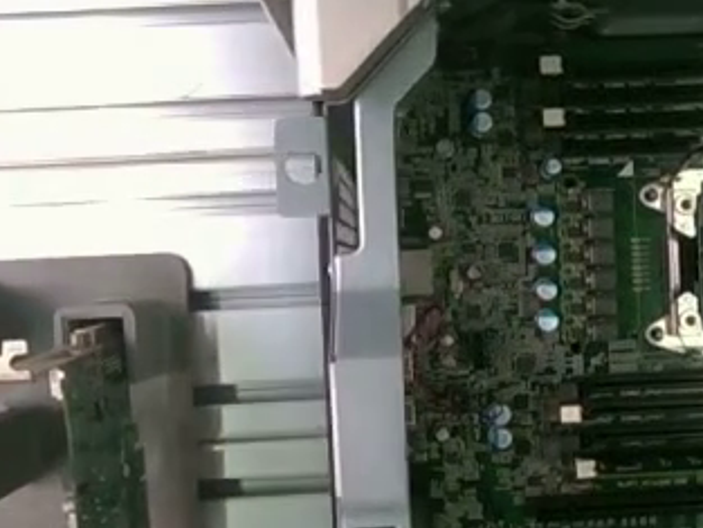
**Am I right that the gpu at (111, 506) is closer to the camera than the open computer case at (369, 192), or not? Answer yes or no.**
no

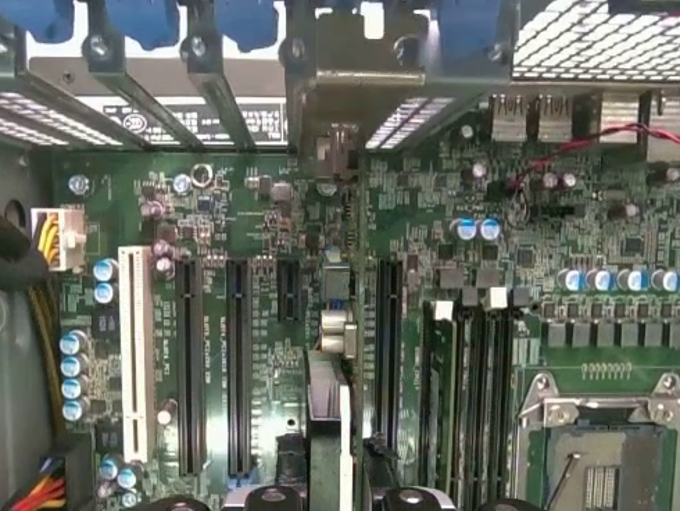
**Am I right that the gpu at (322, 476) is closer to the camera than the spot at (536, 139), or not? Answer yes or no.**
yes

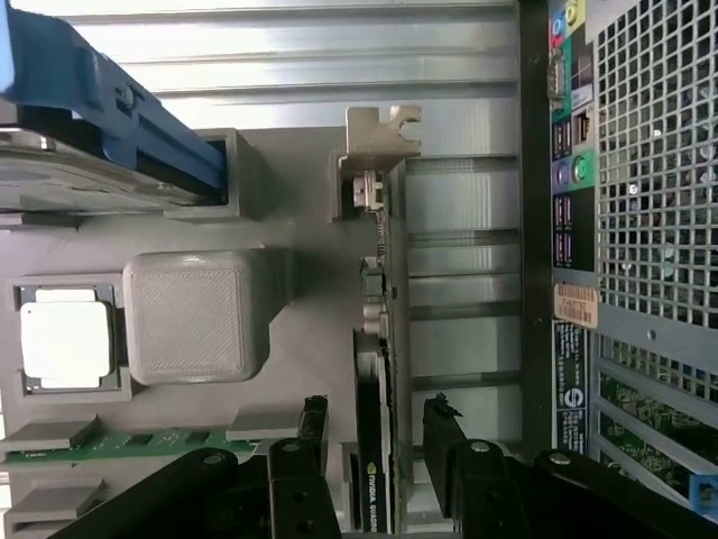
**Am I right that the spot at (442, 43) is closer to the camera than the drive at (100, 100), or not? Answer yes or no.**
no

